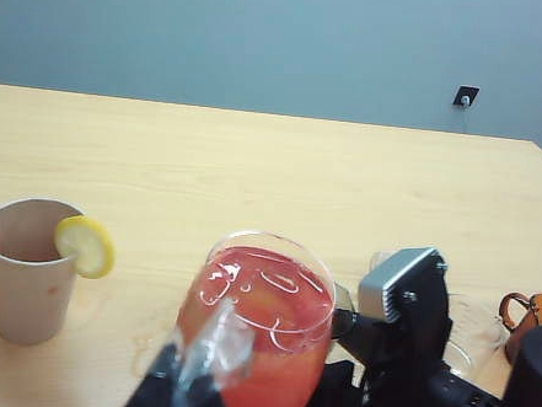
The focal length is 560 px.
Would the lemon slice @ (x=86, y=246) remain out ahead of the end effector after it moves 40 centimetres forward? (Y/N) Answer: N.
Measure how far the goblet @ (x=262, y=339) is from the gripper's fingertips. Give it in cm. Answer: 16.0 centimetres, roughly.
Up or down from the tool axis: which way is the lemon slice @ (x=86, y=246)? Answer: Move the gripper down.
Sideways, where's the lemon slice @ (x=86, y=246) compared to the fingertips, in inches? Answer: Should be 3.8 inches to the left.
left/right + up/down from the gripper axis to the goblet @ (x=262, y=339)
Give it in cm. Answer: Move the gripper 2.0 centimetres to the right and 11.5 centimetres down.
